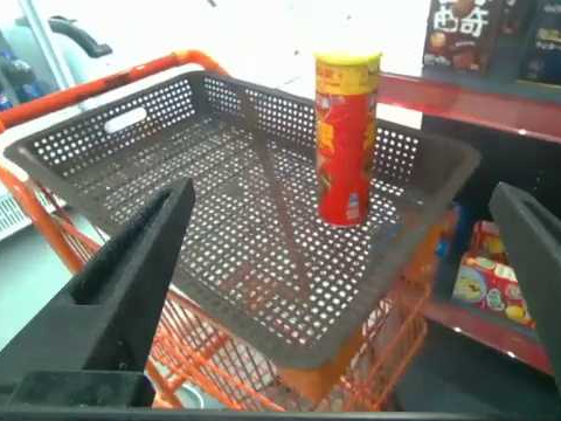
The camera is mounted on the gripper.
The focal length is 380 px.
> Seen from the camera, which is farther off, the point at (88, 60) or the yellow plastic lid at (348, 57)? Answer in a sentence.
Comparing the point at (88, 60) with the yellow plastic lid at (348, 57), the object at greater depth is the point at (88, 60).
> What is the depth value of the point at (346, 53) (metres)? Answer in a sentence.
The point at (346, 53) has a depth from the camera of 0.354 m.
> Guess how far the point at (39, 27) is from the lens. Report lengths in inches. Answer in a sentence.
The point at (39, 27) has a depth from the camera of 58.5 in.
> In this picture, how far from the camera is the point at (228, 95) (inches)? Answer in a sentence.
Seen from the camera, the point at (228, 95) lies at a depth of 26.6 in.
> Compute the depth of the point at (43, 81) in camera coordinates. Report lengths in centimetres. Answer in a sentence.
The z-distance from the camera to the point at (43, 81) is 160.6 cm.
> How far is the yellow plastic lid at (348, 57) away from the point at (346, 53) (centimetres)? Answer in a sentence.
The yellow plastic lid at (348, 57) and the point at (346, 53) sit about 0.8 cm from each other.
